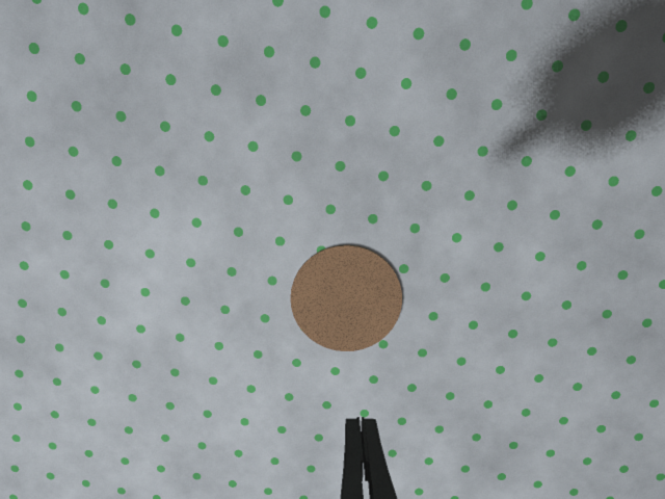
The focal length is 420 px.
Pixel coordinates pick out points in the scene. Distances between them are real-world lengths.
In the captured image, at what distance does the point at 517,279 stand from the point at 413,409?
0.16 meters

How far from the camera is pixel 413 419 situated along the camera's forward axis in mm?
410

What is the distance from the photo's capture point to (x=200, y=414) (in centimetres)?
41.7

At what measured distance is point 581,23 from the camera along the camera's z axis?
0.32 meters

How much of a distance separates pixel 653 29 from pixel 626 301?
0.729 feet

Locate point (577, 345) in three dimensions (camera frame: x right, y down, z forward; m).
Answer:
(0.224, 0.088, 0.387)

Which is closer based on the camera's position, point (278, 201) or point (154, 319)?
point (278, 201)

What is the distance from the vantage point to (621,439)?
40.8 cm

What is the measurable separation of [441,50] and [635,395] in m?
0.36

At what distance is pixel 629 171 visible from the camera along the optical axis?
1.145 feet

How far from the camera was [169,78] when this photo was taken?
1.127ft

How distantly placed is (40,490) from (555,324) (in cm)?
54.7

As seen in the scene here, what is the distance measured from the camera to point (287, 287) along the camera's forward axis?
383mm

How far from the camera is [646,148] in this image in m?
0.34

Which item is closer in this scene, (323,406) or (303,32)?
(303,32)

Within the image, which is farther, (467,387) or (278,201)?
(467,387)

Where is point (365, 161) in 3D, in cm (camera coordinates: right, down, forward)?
(2.7, -7.4, 35.4)
